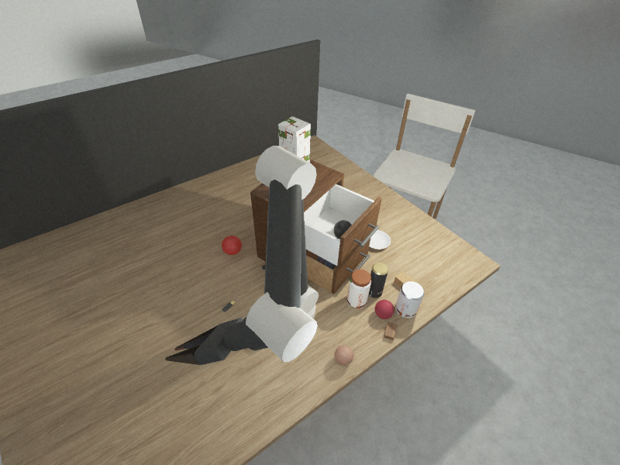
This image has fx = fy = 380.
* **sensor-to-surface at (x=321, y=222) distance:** 1.33 meters
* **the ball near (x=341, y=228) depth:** 1.23 meters
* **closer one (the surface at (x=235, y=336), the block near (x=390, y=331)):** The surface at (x=235, y=336)
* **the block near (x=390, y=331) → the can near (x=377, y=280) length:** 0.17 meters
